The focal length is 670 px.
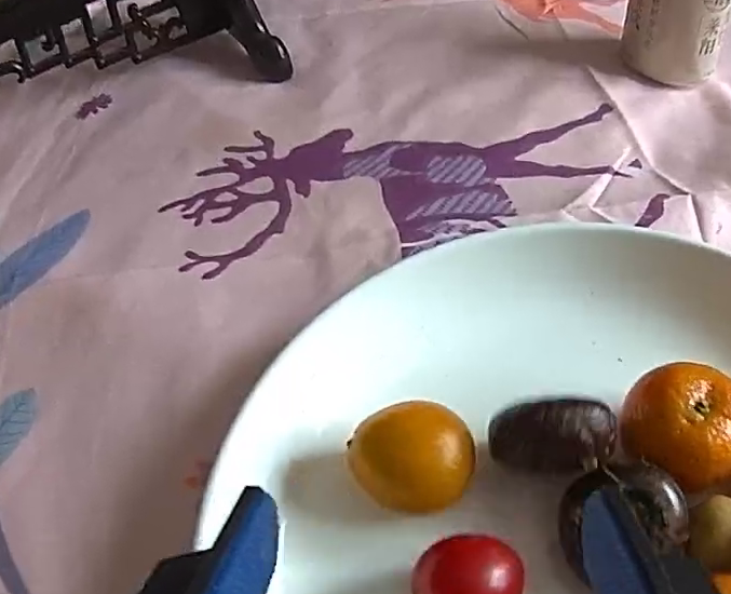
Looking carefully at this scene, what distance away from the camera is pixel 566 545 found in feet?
0.614

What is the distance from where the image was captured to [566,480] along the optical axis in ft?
0.687

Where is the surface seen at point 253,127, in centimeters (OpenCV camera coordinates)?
(-6.4, -9.5, 36.2)

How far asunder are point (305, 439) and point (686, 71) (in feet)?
1.051

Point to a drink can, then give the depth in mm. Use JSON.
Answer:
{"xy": [678, 7], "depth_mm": 332}

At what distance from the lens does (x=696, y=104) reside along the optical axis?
1.157 feet

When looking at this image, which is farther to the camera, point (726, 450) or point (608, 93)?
point (608, 93)

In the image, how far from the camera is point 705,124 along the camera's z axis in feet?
1.106

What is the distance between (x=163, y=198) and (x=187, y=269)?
6.0cm

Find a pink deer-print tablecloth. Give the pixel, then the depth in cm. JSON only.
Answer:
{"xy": [103, 205], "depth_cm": 32.8}

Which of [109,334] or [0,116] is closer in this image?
[109,334]

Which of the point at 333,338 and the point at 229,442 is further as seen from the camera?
the point at 333,338

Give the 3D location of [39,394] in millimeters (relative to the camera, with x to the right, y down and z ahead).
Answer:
(-139, 39, 255)

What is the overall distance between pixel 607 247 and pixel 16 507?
0.252m

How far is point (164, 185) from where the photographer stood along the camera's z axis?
0.335m

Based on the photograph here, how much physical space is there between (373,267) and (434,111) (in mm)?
126

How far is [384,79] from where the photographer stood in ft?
1.273

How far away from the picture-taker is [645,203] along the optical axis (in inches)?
11.47

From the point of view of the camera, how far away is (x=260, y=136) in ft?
1.166
